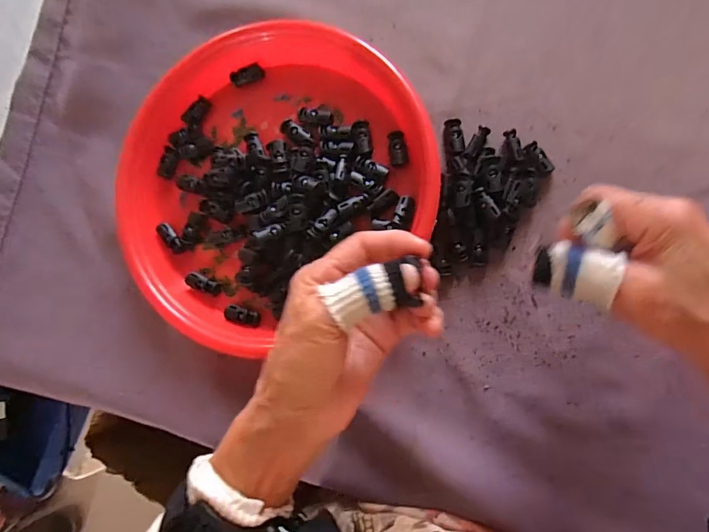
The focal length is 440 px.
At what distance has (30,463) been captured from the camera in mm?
730

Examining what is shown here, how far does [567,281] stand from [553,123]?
0.530 ft

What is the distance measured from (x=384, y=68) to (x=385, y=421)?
10.51 inches

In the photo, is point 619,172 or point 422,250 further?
point 619,172

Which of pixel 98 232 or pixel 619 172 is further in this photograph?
pixel 98 232

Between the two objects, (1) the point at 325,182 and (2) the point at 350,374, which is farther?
(1) the point at 325,182

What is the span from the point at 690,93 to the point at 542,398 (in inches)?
9.66

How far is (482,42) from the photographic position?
0.340 metres

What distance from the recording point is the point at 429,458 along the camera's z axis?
1.050 ft

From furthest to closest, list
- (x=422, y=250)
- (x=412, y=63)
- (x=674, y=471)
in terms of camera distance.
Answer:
(x=412, y=63) → (x=674, y=471) → (x=422, y=250)

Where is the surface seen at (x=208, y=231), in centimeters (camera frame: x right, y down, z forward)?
(-12.0, -2.9, 38.7)

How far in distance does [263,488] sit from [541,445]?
19.5cm

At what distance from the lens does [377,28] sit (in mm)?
364

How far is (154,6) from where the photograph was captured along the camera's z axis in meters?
0.412

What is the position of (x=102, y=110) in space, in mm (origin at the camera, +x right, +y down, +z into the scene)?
(-225, -141, 426)

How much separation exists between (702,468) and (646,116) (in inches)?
9.80

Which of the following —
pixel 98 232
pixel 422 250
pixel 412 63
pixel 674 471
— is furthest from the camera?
pixel 98 232

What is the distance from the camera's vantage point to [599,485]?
29.8 cm

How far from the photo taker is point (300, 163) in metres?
0.352

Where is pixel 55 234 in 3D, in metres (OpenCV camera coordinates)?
(-0.266, -0.029, 0.428)

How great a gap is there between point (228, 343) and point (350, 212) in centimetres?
14.1

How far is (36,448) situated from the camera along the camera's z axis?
732 millimetres

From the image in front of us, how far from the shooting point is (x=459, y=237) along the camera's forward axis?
0.329 meters
